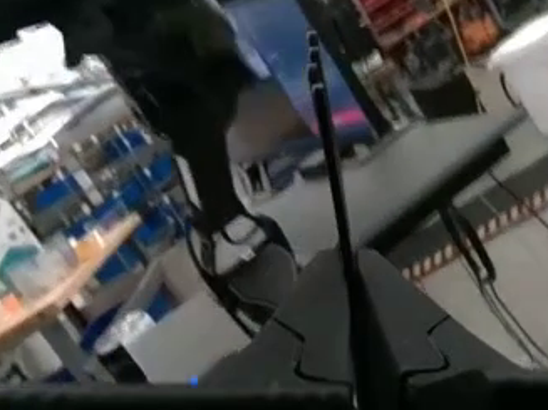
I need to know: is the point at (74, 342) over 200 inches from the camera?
No
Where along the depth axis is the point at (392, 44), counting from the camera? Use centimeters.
It's roughly 487.4 centimeters from the lens.
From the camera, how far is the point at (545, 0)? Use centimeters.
Roughly 480.8 centimeters from the viewpoint.
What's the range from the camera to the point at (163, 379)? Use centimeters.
I'd estimate 98.1 centimeters.
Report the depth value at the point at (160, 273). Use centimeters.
It's 301.5 centimeters away.
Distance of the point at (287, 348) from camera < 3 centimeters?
No
